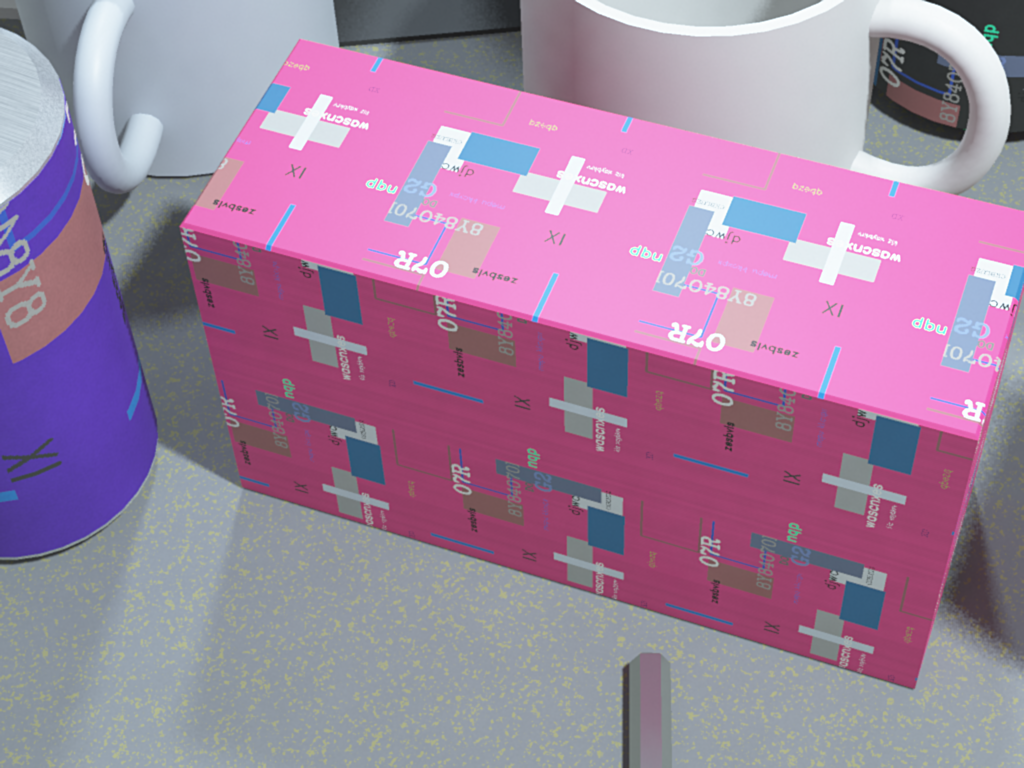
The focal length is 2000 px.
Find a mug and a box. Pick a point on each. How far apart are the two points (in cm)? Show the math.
Mug: at (166, 75), depth ≈ 53.5 cm
Box: at (607, 350), depth ≈ 40.3 cm
Offset in the image plane ≈ 13.5 cm
Depth offset = 53.5 - 40.3 = 13.2 cm
Straight-line distance = √(offset in the image plane² + depth offset²) = √(13.5² + 13.2²) = 18.9 cm
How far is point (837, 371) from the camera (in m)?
0.393
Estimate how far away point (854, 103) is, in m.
0.501
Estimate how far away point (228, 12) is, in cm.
52.5
